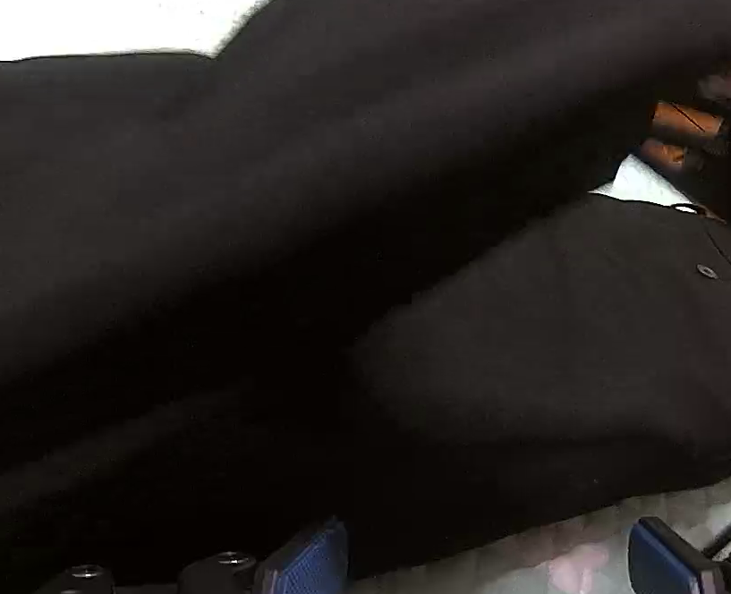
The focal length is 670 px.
- the spot at pixel (123,37) depth value: 438 millimetres
- depth reading for the spot at pixel (41,38): 388 millimetres
- estimated depth of the spot at pixel (286,591): 99 millimetres
- camera-nearest of the spot at pixel (283,576) and the spot at pixel (191,35): The spot at pixel (283,576)
- measured distance the spot at pixel (283,576) to the spot at pixel (123,37): 444 millimetres
- depth order the spot at pixel (380,578) vs the spot at pixel (197,46) - farther: The spot at pixel (197,46)
